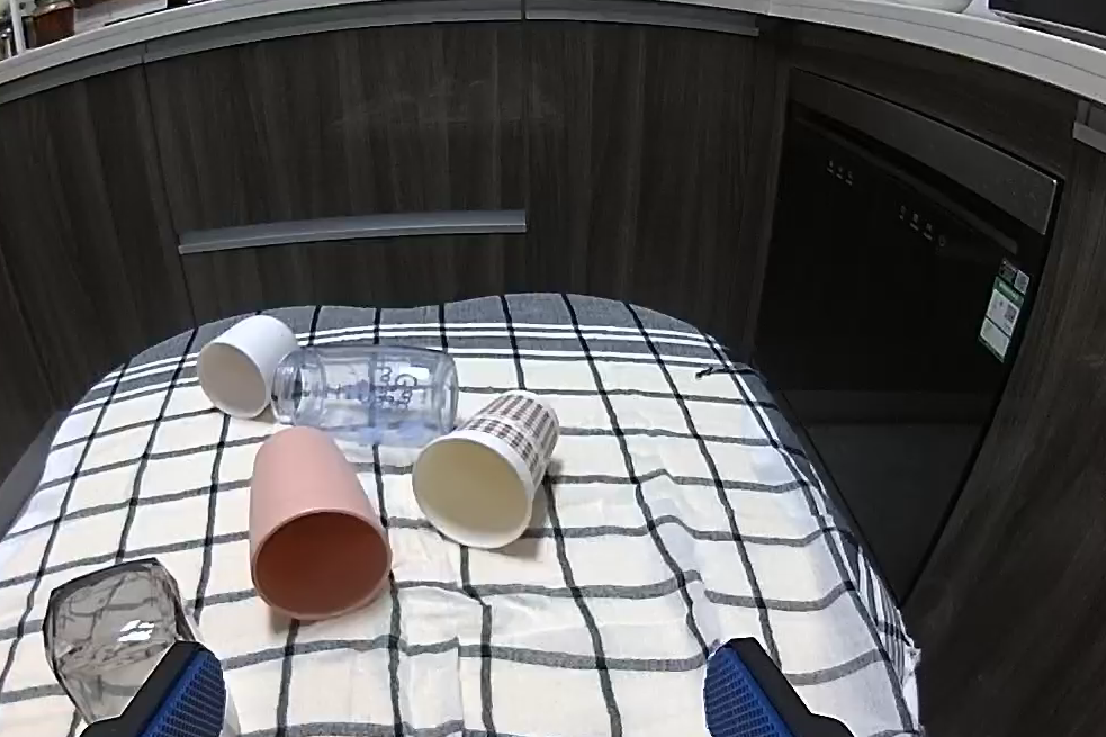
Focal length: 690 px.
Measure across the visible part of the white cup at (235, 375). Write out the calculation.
Real span ≈ 8.2 cm
Endpoints: (221, 410), (262, 315)
Apparent span = √((262 − 221)² + (410 − 315)²) = 103 px
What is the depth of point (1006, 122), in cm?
40.6
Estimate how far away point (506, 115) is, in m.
0.953
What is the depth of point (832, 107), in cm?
72.8
